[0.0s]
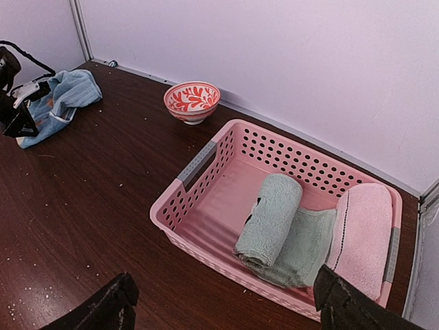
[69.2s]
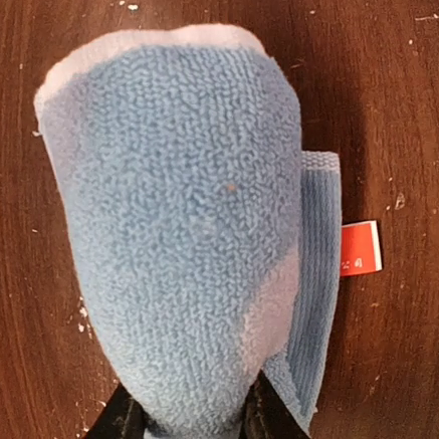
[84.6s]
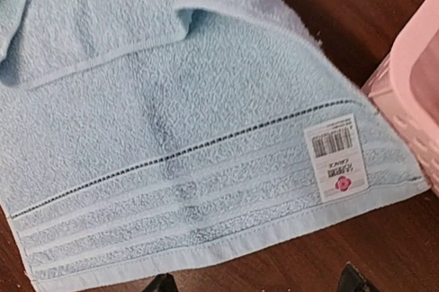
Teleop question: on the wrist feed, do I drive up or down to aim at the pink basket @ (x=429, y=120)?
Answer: Up.
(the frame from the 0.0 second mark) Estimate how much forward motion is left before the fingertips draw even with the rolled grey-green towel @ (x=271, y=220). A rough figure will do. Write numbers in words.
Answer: One hundred sixty-nine millimetres.
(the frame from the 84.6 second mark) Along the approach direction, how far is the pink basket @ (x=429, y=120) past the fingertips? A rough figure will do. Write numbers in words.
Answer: Twenty-five millimetres.
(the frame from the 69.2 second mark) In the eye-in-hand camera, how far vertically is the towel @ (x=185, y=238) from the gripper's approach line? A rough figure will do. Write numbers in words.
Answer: Up by fifty-seven millimetres.
